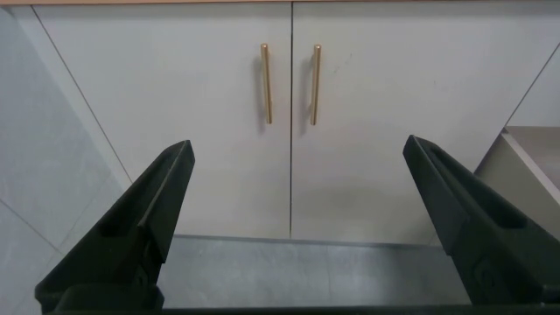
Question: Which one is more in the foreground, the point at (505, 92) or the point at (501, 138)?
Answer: The point at (505, 92)

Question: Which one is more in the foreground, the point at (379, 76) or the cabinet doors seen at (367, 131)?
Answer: The point at (379, 76)

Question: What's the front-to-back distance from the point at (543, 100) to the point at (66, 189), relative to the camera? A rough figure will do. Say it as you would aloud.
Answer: Eight centimetres

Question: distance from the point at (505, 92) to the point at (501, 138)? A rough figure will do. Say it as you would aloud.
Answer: Twelve centimetres

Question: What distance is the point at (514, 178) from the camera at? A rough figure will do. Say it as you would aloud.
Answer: Fifty-one centimetres

